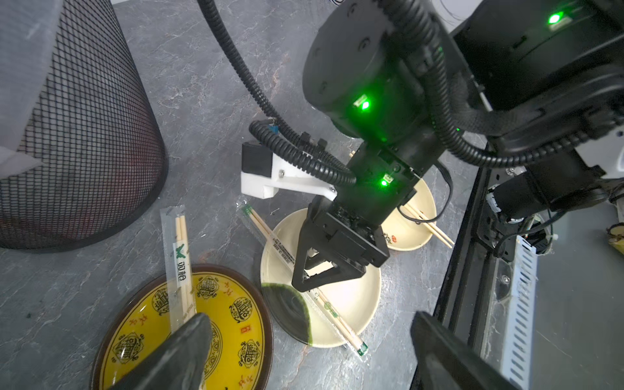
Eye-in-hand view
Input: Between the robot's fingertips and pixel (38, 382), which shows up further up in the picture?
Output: the robot's fingertips
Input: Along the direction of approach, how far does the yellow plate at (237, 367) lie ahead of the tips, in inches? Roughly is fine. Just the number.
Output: 2
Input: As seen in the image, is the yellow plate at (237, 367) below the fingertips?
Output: yes
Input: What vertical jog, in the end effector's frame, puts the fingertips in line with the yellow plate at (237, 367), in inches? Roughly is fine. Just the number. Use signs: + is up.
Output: -6
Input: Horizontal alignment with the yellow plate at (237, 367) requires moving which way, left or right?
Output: left
